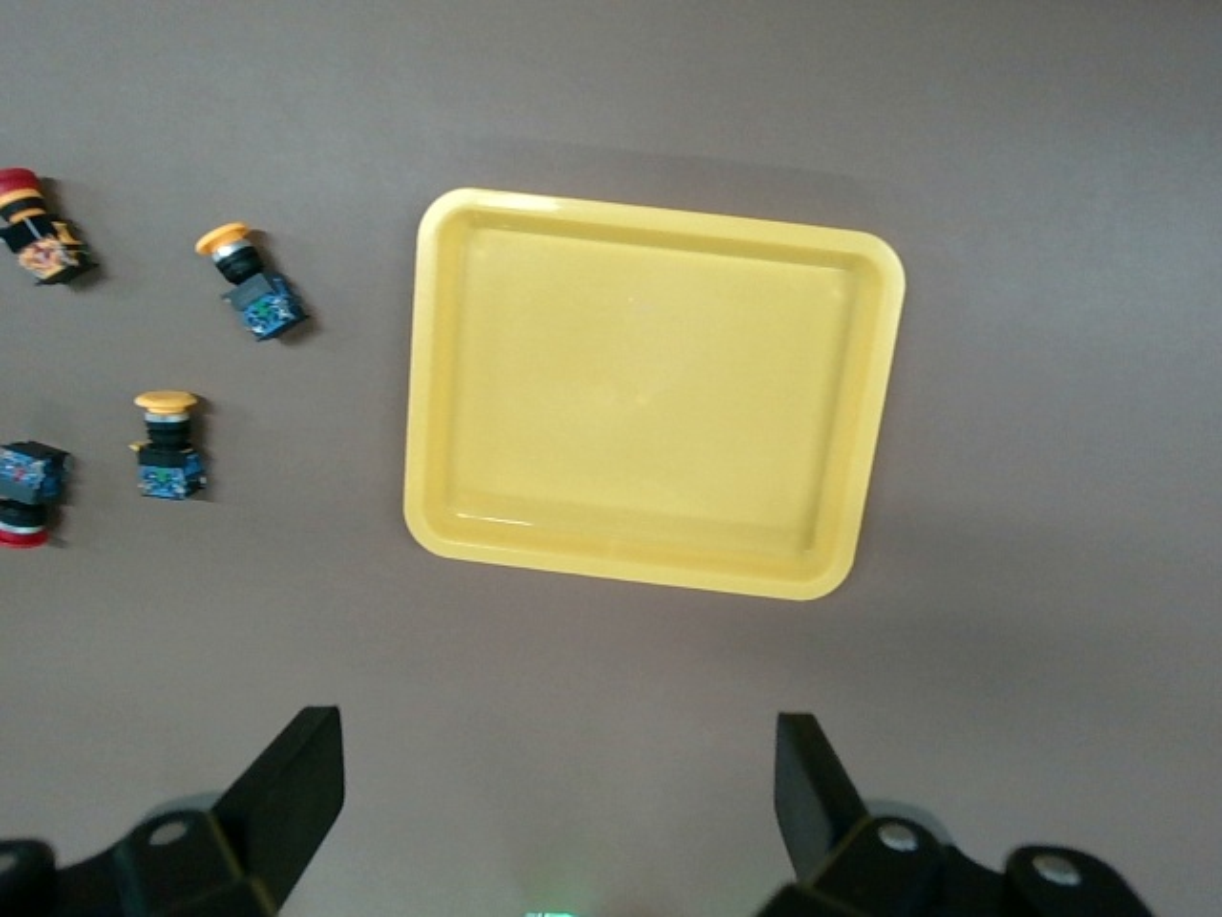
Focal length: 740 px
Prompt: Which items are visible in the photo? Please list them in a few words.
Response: Yellow tray, four push-button-like components, two black gripper fingers

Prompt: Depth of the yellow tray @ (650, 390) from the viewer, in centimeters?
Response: 55.4

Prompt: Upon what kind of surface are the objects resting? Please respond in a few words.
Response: A plain grey, flat surface

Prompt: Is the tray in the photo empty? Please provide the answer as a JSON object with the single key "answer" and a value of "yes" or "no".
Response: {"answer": "yes"}

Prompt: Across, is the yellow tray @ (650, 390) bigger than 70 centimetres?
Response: no

